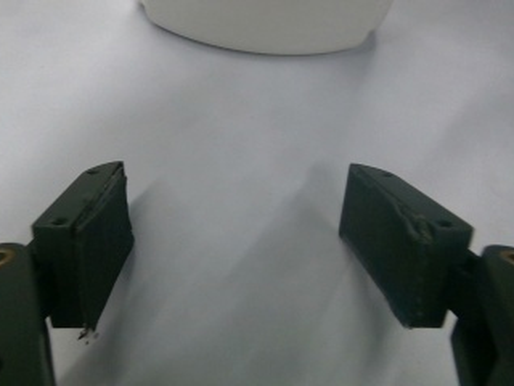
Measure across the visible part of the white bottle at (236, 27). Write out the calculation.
Physical size ≈ 9.4 cm
Opposite edges: (159, 27), (378, 27)
Size in the image = 378 − 159 = 219 px
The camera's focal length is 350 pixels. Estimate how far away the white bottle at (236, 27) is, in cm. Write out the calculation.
Distance from the camera = focal length × physical size / size in the image = 350 × 9.4 / 219 = 15.0 cm
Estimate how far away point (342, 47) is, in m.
0.144
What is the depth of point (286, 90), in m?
0.133
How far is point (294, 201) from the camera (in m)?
0.113
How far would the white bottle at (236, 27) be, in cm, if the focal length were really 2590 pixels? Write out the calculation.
Distance from the camera = focal length × physical size / size in the image = 2590 × 9.4 / 219 = 111.2 cm
